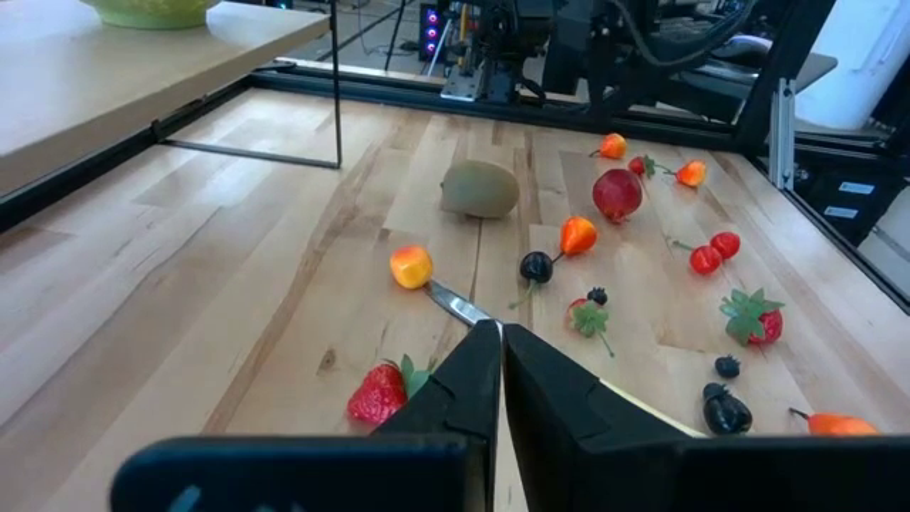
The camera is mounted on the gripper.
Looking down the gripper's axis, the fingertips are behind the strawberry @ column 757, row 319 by 19.3 cm.
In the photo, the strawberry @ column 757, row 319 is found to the right of the gripper.
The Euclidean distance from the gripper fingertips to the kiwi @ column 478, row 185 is 31.8 cm.
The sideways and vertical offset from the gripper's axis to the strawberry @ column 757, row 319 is 19.9 cm to the right and 9.3 cm down.
